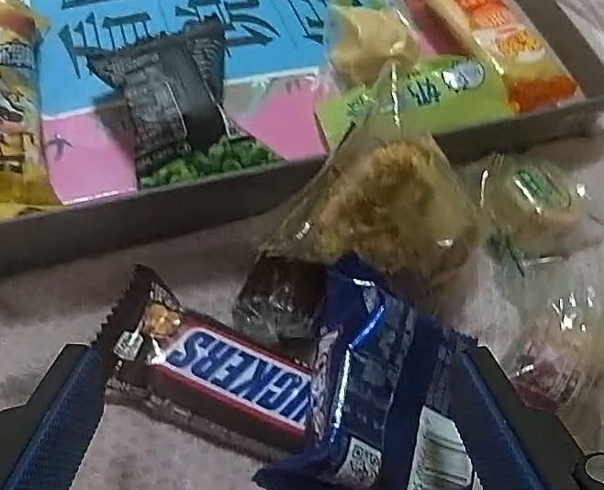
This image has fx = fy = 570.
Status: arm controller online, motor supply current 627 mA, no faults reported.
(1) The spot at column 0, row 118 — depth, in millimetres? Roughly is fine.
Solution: 156
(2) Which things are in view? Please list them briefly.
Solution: Snickers bar, assorted packaged snacks, shallow box, light cloth, gripper jaws.
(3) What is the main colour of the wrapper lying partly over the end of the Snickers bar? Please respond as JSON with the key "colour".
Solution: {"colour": "blue"}
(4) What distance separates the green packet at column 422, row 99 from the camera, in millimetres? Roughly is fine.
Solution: 205
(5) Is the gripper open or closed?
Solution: The gripper is open.
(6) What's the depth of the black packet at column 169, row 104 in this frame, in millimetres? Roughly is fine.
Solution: 171
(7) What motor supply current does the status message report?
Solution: The reported motor supply current is 627 mA.
